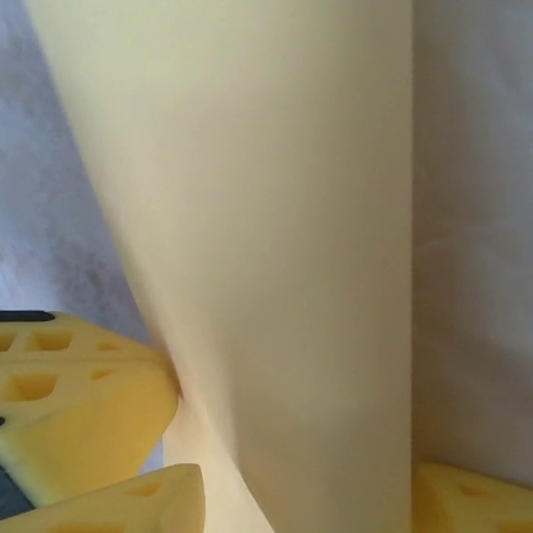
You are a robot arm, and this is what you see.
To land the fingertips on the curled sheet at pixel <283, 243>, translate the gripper 5 millimetres left, 44 millimetres up and 12 millimetres forward.
